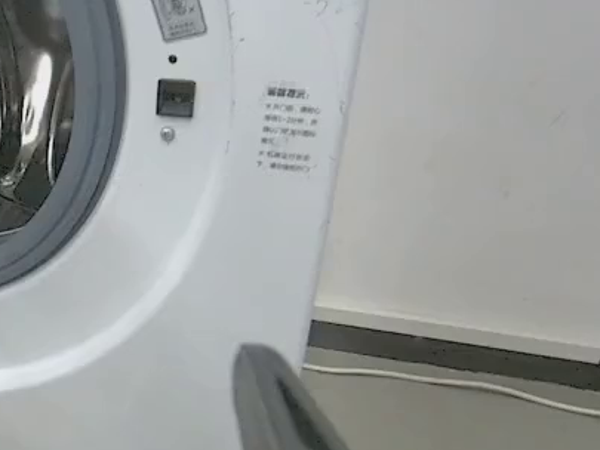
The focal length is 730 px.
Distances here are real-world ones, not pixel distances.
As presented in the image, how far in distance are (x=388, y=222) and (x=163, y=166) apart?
1.950ft

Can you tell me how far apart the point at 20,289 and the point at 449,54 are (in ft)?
1.997

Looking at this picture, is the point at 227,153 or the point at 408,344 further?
the point at 408,344

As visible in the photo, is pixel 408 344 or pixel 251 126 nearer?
pixel 251 126

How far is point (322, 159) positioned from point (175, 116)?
9.0cm

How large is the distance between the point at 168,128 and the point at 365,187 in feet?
1.895

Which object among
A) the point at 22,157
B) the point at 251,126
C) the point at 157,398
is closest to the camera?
the point at 251,126

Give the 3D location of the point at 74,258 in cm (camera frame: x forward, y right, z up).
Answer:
(48.6, -15.0, -2.0)

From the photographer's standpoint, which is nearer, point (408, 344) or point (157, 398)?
point (157, 398)

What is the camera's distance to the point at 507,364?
108.5cm

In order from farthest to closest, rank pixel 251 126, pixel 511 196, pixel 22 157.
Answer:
pixel 511 196 → pixel 22 157 → pixel 251 126

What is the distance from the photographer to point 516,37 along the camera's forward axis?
92.8cm

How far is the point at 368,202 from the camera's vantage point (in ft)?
3.316

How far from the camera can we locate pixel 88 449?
0.528 metres

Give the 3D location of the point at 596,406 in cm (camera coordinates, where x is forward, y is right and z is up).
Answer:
(106.2, 37.0, -23.8)

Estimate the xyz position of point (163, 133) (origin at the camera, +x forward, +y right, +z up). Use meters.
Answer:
(0.448, -0.081, 0.056)

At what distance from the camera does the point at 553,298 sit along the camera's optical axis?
3.426 feet

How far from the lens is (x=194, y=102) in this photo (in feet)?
1.445

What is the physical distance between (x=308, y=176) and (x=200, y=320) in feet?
0.381

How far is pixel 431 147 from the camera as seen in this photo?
97.9cm

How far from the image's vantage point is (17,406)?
517 millimetres

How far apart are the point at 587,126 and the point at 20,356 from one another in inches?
27.86

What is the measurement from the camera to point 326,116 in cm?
42.1
